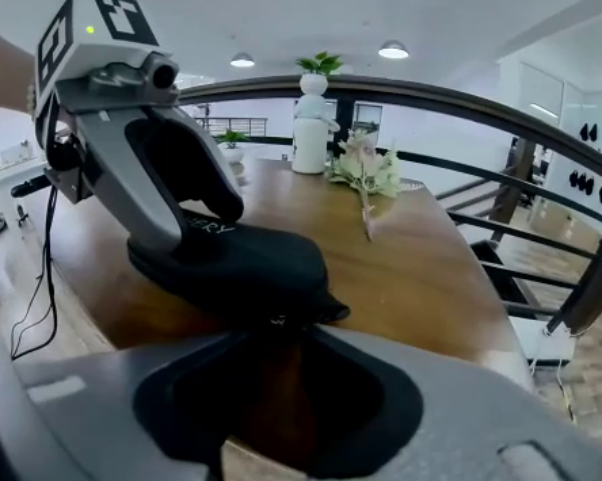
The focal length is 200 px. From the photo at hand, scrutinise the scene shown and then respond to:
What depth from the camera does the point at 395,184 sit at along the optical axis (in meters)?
0.374

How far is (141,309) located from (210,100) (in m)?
0.908

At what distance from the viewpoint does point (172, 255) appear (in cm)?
10.1

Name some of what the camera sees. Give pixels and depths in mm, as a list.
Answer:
- dark curved railing (457, 109): 481 mm

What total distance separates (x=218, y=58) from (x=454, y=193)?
5782 millimetres

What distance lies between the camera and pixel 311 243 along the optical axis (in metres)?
0.131

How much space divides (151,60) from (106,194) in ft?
0.335

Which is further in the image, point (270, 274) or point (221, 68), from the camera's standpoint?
point (221, 68)

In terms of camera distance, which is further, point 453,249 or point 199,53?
point 199,53

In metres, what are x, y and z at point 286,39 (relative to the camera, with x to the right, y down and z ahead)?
(-0.223, -4.480, 3.361)

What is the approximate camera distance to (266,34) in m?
3.078

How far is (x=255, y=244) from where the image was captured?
0.369ft

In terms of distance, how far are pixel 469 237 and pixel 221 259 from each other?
2590 millimetres

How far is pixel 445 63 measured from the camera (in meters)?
2.704

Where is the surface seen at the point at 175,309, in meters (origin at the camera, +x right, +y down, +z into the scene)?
(-0.088, 0.051, 0.127)

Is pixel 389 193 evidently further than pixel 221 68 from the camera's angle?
No

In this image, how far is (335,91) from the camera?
0.562 meters

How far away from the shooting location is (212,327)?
0.394 feet
